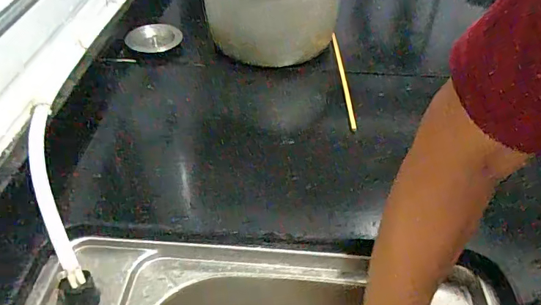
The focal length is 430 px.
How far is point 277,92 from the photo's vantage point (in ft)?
2.201

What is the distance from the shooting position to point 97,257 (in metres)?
0.438

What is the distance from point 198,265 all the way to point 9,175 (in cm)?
20.6

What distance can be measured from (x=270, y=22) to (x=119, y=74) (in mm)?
231

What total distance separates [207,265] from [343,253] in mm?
139

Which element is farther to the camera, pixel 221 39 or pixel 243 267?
pixel 221 39

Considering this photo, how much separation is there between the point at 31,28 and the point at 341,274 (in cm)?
42.8

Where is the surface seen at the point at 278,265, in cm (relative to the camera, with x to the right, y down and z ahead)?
(0.9, 11.5, 44.1)

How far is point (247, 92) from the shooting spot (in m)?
0.659

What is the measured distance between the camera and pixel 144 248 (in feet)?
1.457

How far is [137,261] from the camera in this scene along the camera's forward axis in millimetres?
434

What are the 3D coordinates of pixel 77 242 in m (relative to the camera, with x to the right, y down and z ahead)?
(-0.193, 0.090, 0.433)

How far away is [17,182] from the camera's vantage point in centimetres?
42.9

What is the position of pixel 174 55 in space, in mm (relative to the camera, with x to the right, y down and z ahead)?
(-142, -144, 642)

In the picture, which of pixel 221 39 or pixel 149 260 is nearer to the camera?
pixel 149 260

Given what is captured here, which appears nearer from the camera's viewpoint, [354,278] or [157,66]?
[354,278]

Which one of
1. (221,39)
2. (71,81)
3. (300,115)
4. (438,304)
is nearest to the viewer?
(438,304)

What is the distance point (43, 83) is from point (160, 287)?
274 mm

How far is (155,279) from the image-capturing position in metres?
0.427

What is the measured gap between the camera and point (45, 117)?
475mm

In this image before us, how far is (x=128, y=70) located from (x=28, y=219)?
28.7 centimetres

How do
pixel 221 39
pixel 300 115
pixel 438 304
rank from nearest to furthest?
pixel 438 304 → pixel 221 39 → pixel 300 115

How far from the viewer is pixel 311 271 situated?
0.439 metres
